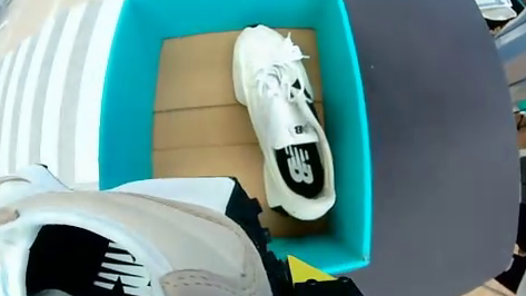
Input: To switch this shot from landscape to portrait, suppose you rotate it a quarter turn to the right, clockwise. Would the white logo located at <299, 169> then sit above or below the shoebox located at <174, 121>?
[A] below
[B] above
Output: [A] below
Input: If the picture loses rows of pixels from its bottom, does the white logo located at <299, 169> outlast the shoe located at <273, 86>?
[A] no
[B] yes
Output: [A] no
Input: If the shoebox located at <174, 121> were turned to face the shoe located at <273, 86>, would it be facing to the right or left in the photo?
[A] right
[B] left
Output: [A] right
